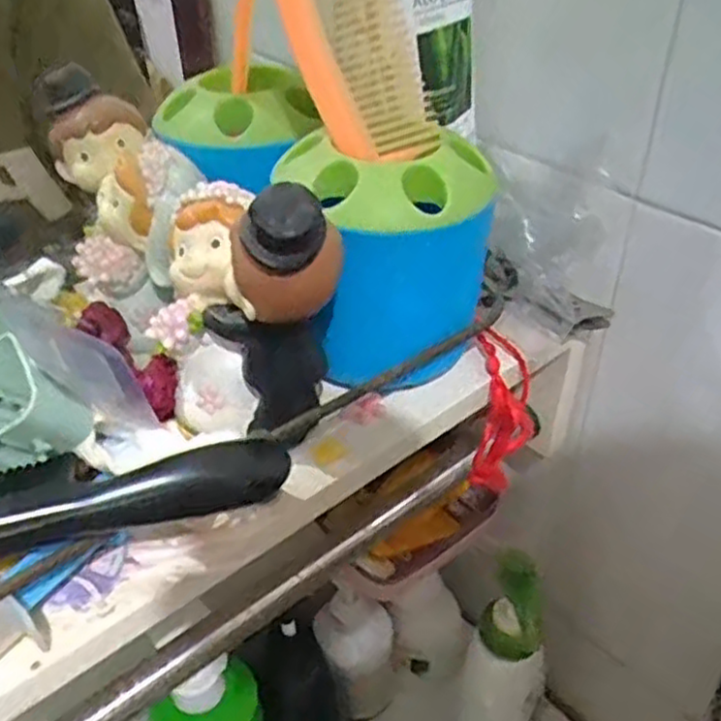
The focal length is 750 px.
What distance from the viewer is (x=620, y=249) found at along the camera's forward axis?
0.367 meters

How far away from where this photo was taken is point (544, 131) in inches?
18.96

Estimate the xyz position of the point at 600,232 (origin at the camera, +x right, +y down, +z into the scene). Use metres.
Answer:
(0.119, -0.064, 0.371)

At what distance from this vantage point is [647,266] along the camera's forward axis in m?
0.361

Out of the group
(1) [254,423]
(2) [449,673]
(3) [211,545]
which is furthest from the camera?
(2) [449,673]

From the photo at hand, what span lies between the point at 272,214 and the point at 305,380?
82mm

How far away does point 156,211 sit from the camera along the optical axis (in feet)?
1.058

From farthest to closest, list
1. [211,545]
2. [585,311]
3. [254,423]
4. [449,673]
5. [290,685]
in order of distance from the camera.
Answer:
[449,673]
[290,685]
[585,311]
[254,423]
[211,545]

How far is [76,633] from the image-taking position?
9.97 inches

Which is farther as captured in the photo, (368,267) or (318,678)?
(318,678)

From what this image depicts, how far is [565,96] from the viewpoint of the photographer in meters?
0.445

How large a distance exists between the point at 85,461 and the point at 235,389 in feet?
0.213

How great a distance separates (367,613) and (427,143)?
1.148 ft

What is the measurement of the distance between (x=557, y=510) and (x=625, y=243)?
0.788ft

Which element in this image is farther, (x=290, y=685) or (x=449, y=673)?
(x=449, y=673)

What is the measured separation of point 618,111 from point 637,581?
329mm

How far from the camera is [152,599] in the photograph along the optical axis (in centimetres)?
26.4

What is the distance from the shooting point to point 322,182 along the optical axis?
0.986 ft

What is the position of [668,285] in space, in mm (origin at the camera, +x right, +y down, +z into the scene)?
(148, -36, 359)

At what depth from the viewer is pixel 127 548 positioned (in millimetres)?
278

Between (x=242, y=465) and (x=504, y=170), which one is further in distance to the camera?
(x=504, y=170)

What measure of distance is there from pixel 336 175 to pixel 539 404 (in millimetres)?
207

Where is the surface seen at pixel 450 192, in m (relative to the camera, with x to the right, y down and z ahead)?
(0.035, -0.066, 0.291)
